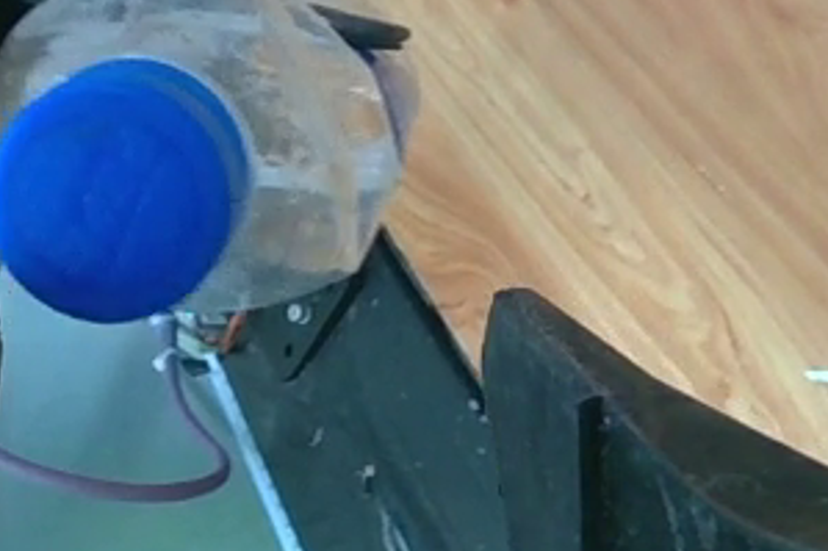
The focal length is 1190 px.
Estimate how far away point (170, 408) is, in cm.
63.2
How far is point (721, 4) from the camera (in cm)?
38.9
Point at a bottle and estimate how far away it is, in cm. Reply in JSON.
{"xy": [195, 120], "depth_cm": 13.6}
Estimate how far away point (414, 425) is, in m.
0.473
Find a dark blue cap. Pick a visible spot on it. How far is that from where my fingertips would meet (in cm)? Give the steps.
Where the fingertips would meet: at (236, 298), depth: about 14.9 cm
Dark blue cap: at (120, 153), depth: about 13.7 cm
Forward = object depth - fingertip depth = 13.7 - 14.9 = -1.2 cm
Right of the fingertips: about -1.3 cm
Down from the fingertips: about -1.8 cm
Total distance = sqrt(forward^2 + right^2 + down^2) = sqrt((-1.2)^2 + (-1.3)^2 + (-1.8)^2) = 2.5 cm
